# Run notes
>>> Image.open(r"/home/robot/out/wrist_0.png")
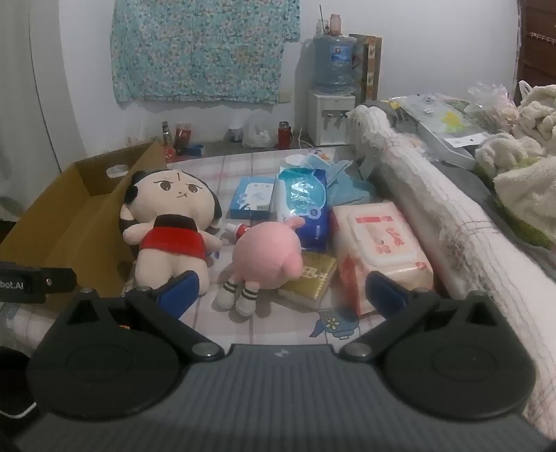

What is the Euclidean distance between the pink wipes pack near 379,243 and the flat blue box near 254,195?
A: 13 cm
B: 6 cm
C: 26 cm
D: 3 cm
C: 26 cm
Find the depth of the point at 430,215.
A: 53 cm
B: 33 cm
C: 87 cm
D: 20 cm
B: 33 cm
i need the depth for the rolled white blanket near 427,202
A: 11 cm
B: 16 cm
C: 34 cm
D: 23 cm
C: 34 cm
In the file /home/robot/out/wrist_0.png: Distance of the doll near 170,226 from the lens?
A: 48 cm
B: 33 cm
B: 33 cm
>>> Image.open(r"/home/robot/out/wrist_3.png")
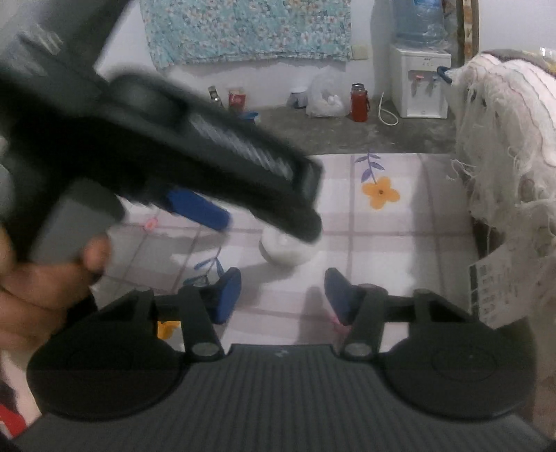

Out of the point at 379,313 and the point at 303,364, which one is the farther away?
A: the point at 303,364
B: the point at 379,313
B: the point at 379,313
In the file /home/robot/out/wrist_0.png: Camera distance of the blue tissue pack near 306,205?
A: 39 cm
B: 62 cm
A: 39 cm
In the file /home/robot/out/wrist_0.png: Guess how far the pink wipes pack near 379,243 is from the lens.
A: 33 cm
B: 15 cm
A: 33 cm
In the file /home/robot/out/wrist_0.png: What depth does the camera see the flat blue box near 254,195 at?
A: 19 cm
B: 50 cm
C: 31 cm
B: 50 cm
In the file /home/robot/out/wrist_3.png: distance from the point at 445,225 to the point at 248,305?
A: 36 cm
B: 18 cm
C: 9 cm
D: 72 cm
B: 18 cm
